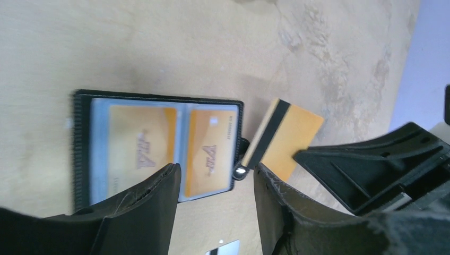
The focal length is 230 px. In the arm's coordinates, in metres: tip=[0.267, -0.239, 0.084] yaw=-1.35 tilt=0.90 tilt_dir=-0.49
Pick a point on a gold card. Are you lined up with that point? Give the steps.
Gold card: at (143, 126)
Going straight down, the gripper lands at: (170, 146)
Error right in the image ~ -0.023 m
Error up in the image ~ 0.021 m
Image right, in the arm's axes = (cos(yaw), sin(yaw)) = (cos(-1.35), sin(-1.35)) = (0.219, -0.976)
Image up, in the arm's axes = (-sin(yaw), cos(yaw)) = (0.976, 0.219)
Move = error right * image right + error up * image up = -0.023 * (0.219, -0.976) + 0.021 * (0.976, 0.219) = (0.015, 0.027) m
Goal = tip + move = (0.267, -0.239) + (0.015, 0.027) = (0.282, -0.212) m
Length of the move = sqrt(0.015**2 + 0.027**2) = 0.031 m
Lined up (within 0.02 m)? 0.031 >= 0.02, so no
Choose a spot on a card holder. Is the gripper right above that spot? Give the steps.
Card holder: at (94, 127)
Going straight down, the gripper lands at: (170, 146)
Error right in the image ~ -0.057 m
Error up in the image ~ 0.023 m
Image right, in the arm's axes = (cos(yaw), sin(yaw)) = (cos(-1.35), sin(-1.35)) = (0.219, -0.976)
Image up, in the arm's axes = (-sin(yaw), cos(yaw)) = (0.976, 0.219)
Move = error right * image right + error up * image up = -0.057 * (0.219, -0.976) + 0.023 * (0.976, 0.219) = (0.010, 0.061) m
Goal = tip + move = (0.267, -0.239) + (0.010, 0.061) = (0.277, -0.178) m
Length of the move = sqrt(0.010**2 + 0.061**2) = 0.062 m
Lined up (within 0.02 m)? 0.062 >= 0.02, so no
